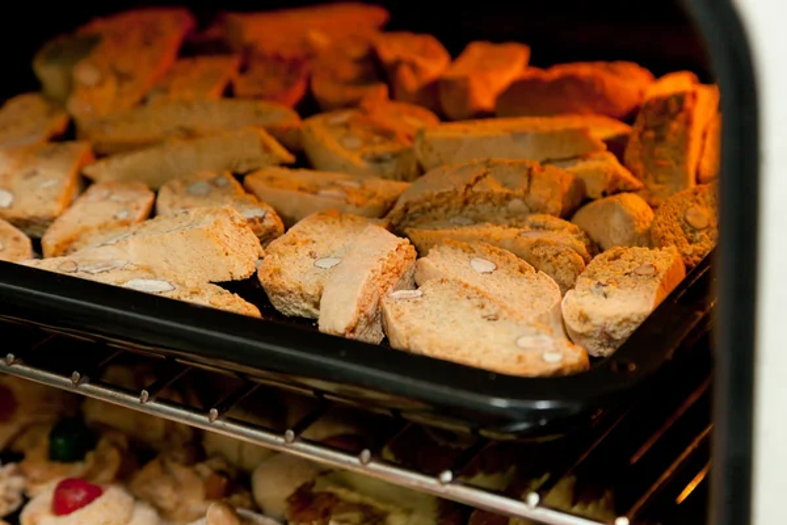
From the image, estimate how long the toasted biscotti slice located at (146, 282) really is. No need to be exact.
8 centimetres.
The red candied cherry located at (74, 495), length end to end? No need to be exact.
2 centimetres.
